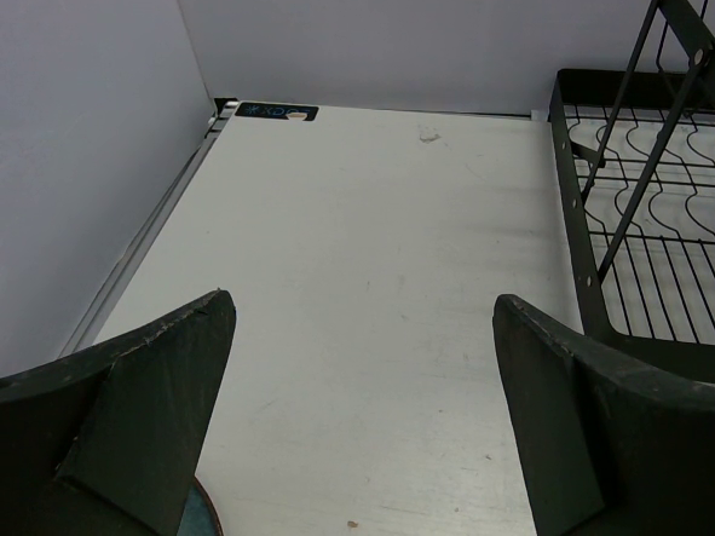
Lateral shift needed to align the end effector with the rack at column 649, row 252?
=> 26.4 cm right, roughly.
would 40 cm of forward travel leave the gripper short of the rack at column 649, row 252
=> no
